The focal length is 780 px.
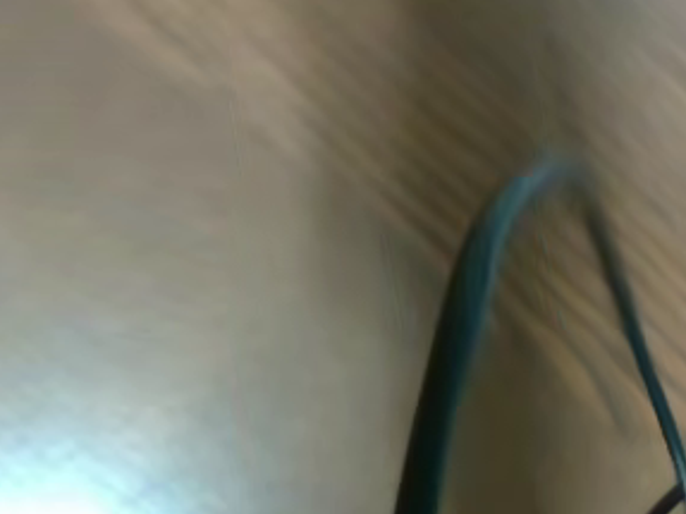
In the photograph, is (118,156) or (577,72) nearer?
(118,156)

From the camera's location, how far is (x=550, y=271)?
0.335 metres

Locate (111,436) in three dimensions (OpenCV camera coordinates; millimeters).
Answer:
(-88, 68, 296)

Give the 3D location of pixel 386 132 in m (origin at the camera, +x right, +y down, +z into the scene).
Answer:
(0.018, -0.051, 0.327)

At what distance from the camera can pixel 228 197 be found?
1.027 ft

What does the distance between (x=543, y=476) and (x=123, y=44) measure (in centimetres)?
24.7

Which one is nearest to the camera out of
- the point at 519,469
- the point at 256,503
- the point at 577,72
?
the point at 256,503

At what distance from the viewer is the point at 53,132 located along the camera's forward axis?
30.4 centimetres

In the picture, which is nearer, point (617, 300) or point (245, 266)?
point (245, 266)

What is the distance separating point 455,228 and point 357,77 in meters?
0.075

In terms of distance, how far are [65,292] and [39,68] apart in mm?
86

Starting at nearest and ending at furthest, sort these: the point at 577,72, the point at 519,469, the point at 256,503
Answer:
the point at 256,503, the point at 519,469, the point at 577,72

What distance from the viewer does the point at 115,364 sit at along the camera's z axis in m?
0.299

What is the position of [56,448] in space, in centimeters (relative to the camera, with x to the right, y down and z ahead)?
(-10.7, 7.2, 29.2)

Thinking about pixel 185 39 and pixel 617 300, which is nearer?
pixel 185 39

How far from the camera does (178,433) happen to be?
30.0 centimetres

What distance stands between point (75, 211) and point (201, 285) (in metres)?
0.055

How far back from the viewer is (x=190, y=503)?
29.9 cm

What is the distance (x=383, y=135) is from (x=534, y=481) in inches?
6.31

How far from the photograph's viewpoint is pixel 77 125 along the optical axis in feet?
1.003

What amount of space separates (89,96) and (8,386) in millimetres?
113

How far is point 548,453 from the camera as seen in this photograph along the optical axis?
326 millimetres

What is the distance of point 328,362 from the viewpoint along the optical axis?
31.4cm
